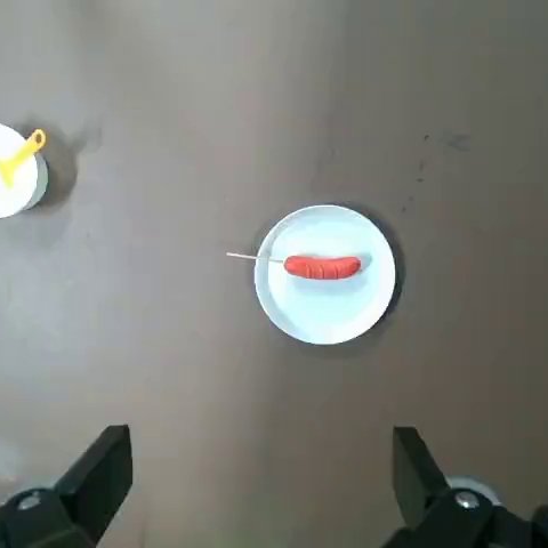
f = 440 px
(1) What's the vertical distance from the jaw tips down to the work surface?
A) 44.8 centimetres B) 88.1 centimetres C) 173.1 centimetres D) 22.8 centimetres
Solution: A
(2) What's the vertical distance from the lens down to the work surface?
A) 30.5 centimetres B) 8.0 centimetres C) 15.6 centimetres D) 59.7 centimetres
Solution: D
